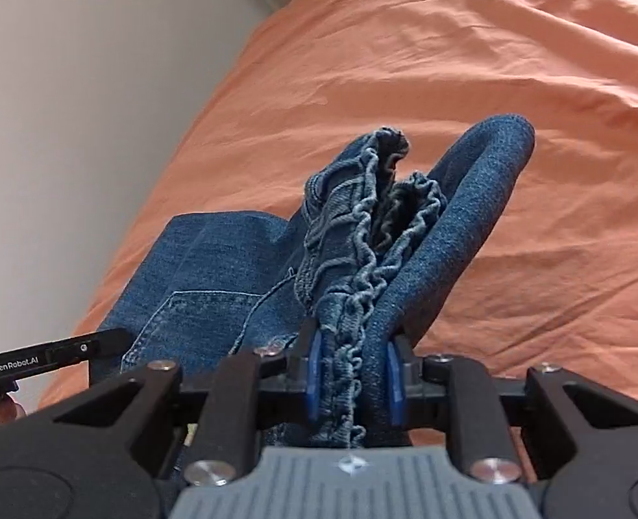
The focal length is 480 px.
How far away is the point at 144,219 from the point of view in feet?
2.778

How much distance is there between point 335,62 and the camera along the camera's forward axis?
0.707 meters

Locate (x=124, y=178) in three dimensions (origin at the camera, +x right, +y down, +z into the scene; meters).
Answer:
(-0.571, -0.226, 1.351)

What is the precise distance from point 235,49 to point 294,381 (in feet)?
5.789

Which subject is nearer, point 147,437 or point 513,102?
point 147,437

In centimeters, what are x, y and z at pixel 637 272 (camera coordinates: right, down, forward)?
(19.5, 1.2, 25.7)

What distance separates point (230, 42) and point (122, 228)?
789mm

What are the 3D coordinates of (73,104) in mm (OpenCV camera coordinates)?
(-717, -429, 1241)

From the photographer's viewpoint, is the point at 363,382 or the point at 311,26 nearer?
the point at 363,382

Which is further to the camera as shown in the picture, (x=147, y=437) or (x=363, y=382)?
(x=363, y=382)

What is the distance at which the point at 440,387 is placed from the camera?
0.097 metres

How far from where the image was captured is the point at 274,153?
25.62 inches

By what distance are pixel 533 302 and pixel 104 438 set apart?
29.2 centimetres

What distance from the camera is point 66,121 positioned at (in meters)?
1.226

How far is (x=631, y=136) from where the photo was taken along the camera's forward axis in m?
0.303

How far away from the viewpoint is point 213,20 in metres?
1.595

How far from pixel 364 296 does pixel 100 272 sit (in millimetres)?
1306

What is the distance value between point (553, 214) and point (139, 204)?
4.189 ft

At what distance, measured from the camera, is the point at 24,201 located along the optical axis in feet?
3.732

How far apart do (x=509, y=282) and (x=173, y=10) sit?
5.165 ft

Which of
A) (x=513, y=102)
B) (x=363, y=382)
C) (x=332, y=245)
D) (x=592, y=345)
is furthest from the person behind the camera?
(x=513, y=102)

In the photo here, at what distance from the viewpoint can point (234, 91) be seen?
94.5cm

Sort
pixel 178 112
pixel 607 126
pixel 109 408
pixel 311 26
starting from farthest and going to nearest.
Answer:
pixel 178 112, pixel 311 26, pixel 607 126, pixel 109 408
